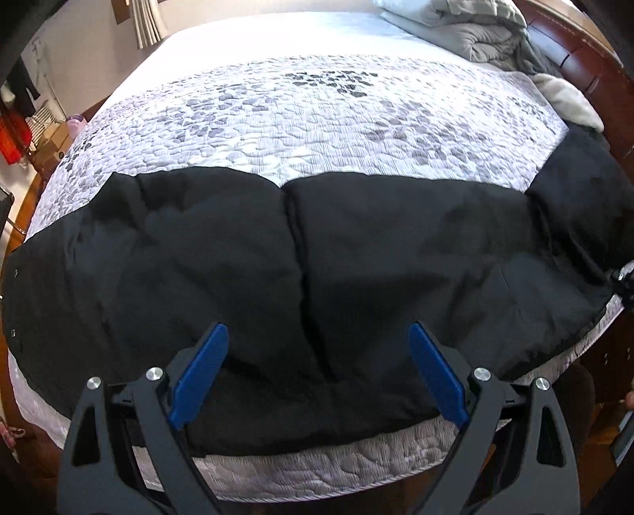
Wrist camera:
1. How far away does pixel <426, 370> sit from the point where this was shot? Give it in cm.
8.9
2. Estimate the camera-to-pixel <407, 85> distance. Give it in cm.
37.7
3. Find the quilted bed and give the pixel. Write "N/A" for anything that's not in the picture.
<317, 106>
